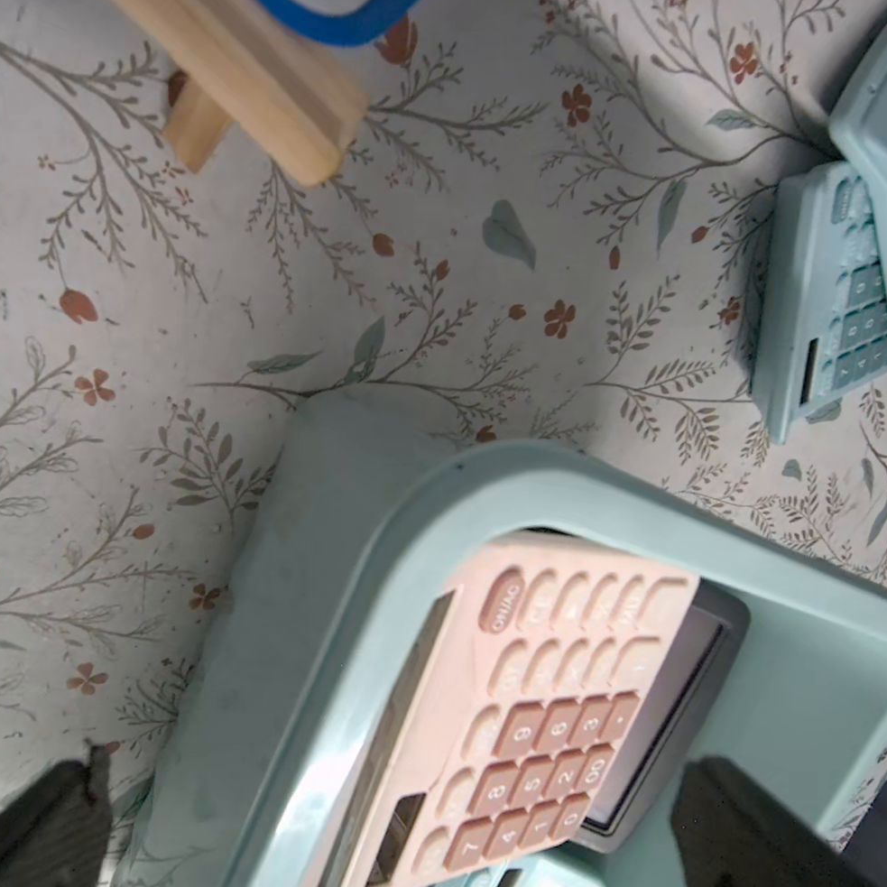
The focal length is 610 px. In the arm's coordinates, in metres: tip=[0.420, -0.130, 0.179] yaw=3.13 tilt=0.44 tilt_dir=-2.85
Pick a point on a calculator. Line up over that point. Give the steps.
Calculator: at (826, 343)
Where the gripper would land: (345, 714)
Offset right in the image ≈ 0.306 m
Offset up in the image ≈ 0.022 m
Image right, in the arm's axes = (cos(yaw), sin(yaw)) = (cos(3.13), sin(3.13)) = (-1.000, 0.012)
Image up, in the arm's axes = (-sin(yaw), cos(yaw)) = (-0.012, -1.000)
Move = offset right * image right + offset up * image up = 0.306 * (-1.000, 0.012) + 0.022 * (-0.012, -1.000) = (-0.306, -0.018) m
New position = tip + move = (0.420, -0.130) + (-0.306, -0.018) = (0.114, -0.148) m
Distance to move = sqrt((-0.306)^2 + (-0.018)^2) = 0.307 m
Lined up to begin with (within 0.02 m)? 0.307 >= 0.02, so no
